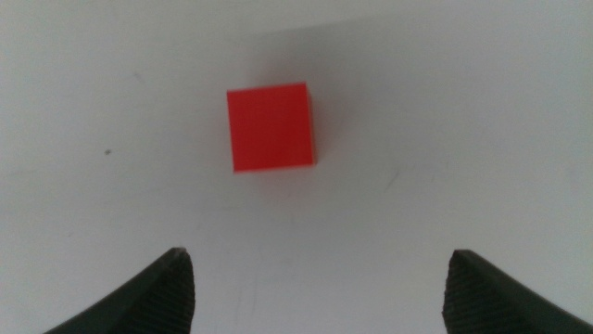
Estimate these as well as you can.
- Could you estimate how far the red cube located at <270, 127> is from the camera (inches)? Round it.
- 9 in
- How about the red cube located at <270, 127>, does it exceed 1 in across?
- Yes
